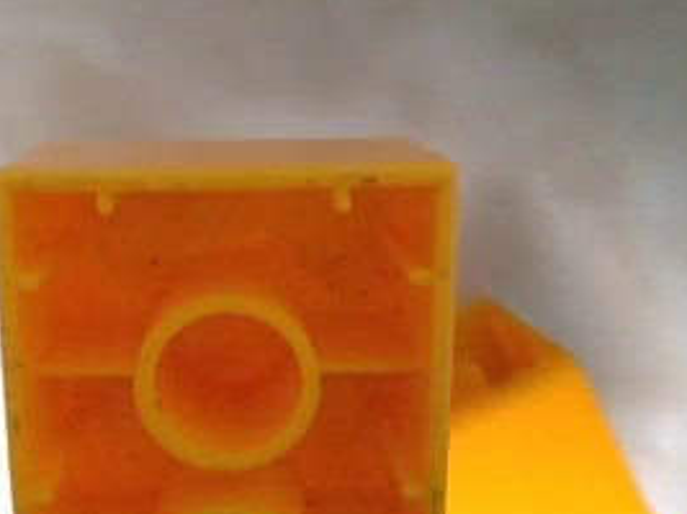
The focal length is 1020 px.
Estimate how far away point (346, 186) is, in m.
0.07
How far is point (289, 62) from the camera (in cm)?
14.9
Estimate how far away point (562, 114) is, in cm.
15.7
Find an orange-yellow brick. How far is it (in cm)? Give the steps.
Position in the image: (230, 402)
Opposite edges: (14, 501), (441, 501)
Span in pixels = 441 − 14 = 427 px
Physical span ≈ 3.1 cm
Distance = focal length × physical span ÷ span in pixels = 1020 × 3.1 ÷ 427 = 7.4 cm
